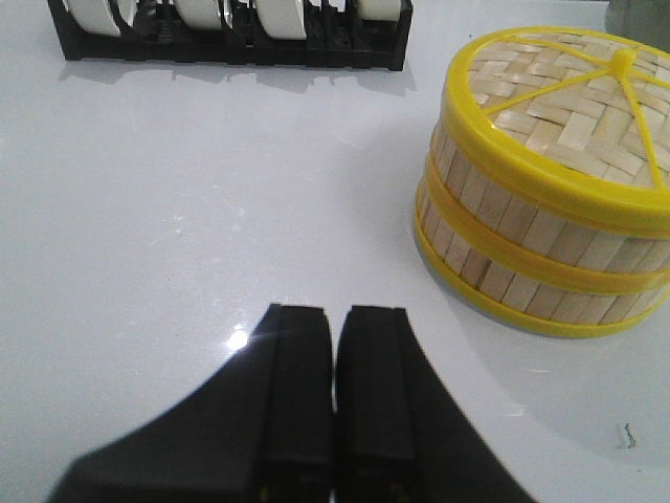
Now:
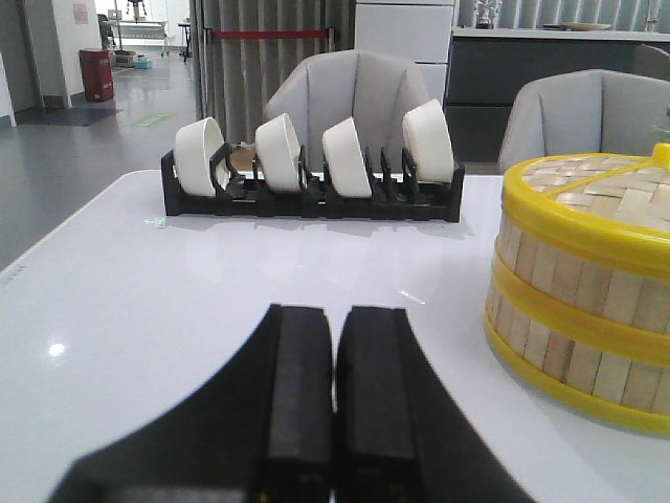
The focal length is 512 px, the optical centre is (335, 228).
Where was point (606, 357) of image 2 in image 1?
[518, 277]
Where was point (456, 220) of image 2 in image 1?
[400, 68]
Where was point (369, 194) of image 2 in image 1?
[303, 36]
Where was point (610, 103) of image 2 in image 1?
out of view
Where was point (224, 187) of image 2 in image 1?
[131, 21]
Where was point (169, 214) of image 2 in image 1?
[68, 58]
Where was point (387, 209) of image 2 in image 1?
[325, 54]
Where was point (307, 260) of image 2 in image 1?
[234, 128]
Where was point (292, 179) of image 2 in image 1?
[212, 13]
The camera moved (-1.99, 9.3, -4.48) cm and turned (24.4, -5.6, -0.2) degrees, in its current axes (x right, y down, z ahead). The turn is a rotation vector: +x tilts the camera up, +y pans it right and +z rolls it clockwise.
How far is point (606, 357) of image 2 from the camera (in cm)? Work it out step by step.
Match in image 1: (518, 277)
Lens distortion: small
With the camera's turn undone = (518, 277) rotated by (-24.4, 5.6, 0.2) degrees = (610, 532)
Disparity in y = 532 − 357 = 175 px
Pixels from centre = 532 − 228 = 304 px
Depth = (focal length × move down − pixels from centre × move ahead) / disparity = (512 × 9.3 − 304 × (-4.48)) / 175 = (4761.6 − (-1361.92)) / 175 = 6123.52 / 175 = 35.0 cm
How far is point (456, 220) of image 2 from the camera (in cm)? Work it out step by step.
Match in image 1: (400, 68)
Lens distortion: small
With the camera's turn undone = (400, 68) rotated by (-24.4, 5.6, 0.2) degrees = (449, 291)
Disparity in y = 291 − 220 = 71 px
Pixels from centre = 291 − 228 = 63 px
Depth = (focal length × move down − pixels from centre × move ahead) / disparity = (512 × 9.3 − 63 × (-4.48)) / 71 = (4761.6 − (-282.24)) / 71 = 5043.84 / 71 = 71.0 cm
